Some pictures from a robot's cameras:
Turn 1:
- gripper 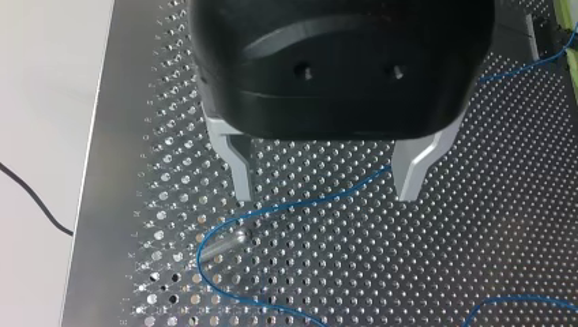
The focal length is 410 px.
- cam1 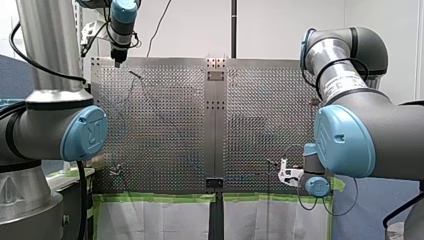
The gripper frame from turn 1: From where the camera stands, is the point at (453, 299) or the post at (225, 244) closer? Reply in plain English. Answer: The post at (225, 244).
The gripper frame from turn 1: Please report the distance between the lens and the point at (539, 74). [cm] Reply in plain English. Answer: About 74.6 centimetres from the camera.
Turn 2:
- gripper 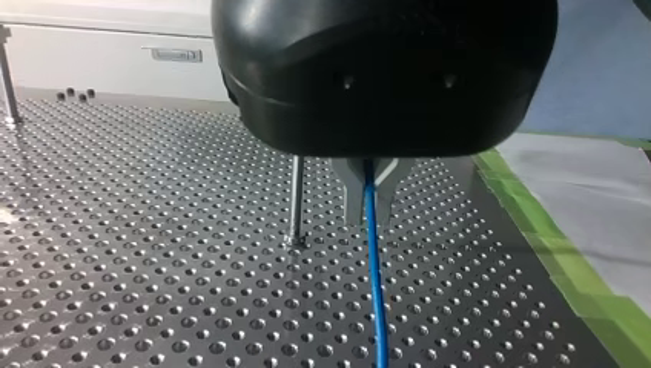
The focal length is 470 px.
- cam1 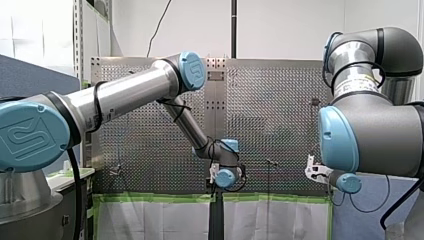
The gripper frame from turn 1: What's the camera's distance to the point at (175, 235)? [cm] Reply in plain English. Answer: Estimated at 41.3 centimetres.
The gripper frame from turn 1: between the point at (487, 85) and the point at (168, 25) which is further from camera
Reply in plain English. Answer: The point at (487, 85) is the more distant one.
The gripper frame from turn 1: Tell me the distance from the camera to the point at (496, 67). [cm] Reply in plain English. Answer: 70.2 centimetres from the camera.
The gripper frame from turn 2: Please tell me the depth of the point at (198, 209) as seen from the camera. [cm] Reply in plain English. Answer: Looks like 40.2 centimetres.
